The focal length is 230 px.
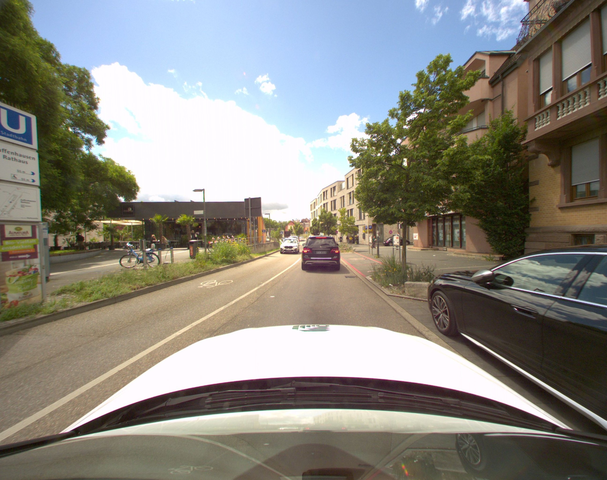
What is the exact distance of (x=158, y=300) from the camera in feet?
19.9

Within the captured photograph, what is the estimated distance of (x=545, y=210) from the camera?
9.14 m

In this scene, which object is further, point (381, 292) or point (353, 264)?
point (353, 264)

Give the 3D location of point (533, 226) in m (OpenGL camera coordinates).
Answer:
(9.52, 0.48, -9.60)

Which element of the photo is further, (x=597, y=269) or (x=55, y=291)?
(x=55, y=291)

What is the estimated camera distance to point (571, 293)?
6.05ft

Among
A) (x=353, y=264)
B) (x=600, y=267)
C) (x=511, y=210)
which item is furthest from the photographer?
(x=353, y=264)

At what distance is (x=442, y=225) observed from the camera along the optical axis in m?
19.5

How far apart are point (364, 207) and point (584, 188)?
25.5ft

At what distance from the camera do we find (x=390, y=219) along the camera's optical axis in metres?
6.80

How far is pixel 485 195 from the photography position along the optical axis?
10723mm

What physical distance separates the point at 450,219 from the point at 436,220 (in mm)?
2045

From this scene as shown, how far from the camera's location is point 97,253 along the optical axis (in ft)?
53.7

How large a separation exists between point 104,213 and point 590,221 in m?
30.3

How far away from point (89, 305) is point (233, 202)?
59.5 feet

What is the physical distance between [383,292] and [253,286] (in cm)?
413

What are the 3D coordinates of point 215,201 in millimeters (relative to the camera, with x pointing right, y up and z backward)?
(-8972, 3558, -22170)

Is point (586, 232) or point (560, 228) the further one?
point (560, 228)

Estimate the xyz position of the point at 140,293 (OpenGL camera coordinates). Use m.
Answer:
(-4.73, -1.53, -6.43)

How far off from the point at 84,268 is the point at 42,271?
6954mm

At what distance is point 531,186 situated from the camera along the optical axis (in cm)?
965

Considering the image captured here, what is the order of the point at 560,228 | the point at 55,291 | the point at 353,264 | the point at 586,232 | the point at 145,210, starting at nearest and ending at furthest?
1. the point at 55,291
2. the point at 586,232
3. the point at 560,228
4. the point at 353,264
5. the point at 145,210

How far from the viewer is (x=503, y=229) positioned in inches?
408
